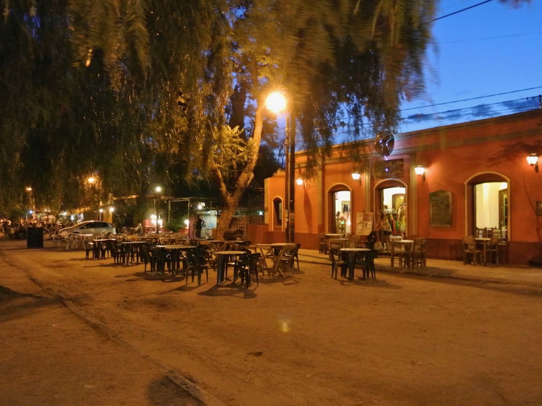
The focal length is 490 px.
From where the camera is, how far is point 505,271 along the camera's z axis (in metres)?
14.2

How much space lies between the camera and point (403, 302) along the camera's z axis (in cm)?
969

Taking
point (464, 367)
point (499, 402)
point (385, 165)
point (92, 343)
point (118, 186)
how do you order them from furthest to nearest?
1. point (385, 165)
2. point (118, 186)
3. point (92, 343)
4. point (464, 367)
5. point (499, 402)

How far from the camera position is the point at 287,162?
18.4 meters

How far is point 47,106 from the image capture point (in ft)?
22.5

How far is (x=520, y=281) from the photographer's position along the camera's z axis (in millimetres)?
12407

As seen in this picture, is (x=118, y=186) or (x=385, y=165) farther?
(x=385, y=165)

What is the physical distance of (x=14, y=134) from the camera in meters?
7.00

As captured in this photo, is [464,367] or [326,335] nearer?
[464,367]

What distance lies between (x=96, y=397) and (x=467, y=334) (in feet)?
16.7

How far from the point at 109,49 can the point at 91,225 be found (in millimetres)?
28128

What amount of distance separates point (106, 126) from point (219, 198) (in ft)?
80.2

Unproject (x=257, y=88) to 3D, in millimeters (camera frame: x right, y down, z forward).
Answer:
(-151, -1251, 5320)

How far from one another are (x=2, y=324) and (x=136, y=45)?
5827mm

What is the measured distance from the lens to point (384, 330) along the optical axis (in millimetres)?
7329

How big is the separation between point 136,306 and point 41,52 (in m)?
4.94

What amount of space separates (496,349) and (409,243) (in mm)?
9066

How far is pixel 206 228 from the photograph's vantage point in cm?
3026

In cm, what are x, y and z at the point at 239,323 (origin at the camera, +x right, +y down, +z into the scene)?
(-51, 195, 794)

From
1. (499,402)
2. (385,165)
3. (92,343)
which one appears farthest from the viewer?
(385,165)

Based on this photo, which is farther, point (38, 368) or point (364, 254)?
point (364, 254)

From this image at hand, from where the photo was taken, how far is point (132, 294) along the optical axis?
1090cm

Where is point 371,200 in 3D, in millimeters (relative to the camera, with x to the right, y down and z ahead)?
(4230, -115, 20513)
